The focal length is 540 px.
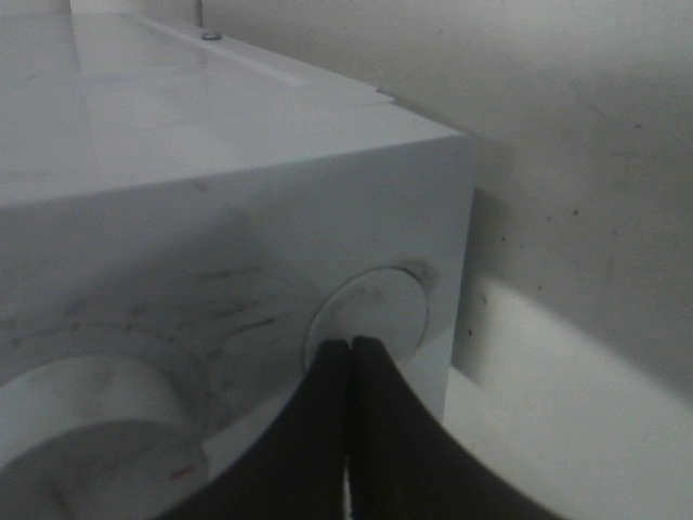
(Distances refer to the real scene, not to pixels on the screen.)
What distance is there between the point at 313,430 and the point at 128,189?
0.05 meters

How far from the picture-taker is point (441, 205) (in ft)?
0.41

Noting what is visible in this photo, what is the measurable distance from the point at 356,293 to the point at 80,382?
5.7 cm

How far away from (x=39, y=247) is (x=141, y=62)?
114 mm

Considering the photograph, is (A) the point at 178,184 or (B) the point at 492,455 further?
(B) the point at 492,455

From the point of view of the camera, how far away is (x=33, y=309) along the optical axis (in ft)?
0.28

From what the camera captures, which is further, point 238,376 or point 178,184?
point 238,376

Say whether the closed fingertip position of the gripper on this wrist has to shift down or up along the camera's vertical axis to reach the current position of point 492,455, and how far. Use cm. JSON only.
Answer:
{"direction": "down", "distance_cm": 3.6}

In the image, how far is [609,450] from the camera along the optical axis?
0.430 feet

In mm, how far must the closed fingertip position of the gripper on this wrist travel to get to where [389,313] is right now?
19

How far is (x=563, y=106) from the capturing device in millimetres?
121

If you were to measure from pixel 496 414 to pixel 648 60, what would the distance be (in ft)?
0.35

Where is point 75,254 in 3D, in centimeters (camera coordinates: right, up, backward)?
(-4.2, -0.2, -8.5)

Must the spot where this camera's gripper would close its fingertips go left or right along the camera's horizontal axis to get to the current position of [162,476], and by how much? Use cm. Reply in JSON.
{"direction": "left", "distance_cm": 3.0}

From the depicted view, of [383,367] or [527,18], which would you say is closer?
[383,367]

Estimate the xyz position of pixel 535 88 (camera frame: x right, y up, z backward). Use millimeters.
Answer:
(44, 35, -127)

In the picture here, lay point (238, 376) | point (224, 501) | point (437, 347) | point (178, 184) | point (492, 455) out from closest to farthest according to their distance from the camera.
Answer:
point (224, 501)
point (178, 184)
point (238, 376)
point (437, 347)
point (492, 455)

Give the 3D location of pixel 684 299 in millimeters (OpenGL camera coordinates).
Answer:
(67, -12, -107)

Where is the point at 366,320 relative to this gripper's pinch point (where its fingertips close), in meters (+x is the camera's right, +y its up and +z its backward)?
(0.005, 0.013, -0.004)

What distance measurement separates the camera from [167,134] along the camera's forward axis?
0.11m

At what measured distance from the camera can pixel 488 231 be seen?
0.492ft

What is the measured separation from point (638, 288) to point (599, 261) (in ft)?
0.03

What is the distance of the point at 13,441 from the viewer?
0.08 m

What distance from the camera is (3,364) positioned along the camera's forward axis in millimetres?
86

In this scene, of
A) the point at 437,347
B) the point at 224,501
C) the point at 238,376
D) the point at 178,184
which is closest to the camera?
the point at 224,501

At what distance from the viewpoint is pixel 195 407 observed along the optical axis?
4.28 inches

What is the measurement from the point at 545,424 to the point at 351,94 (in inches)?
4.09
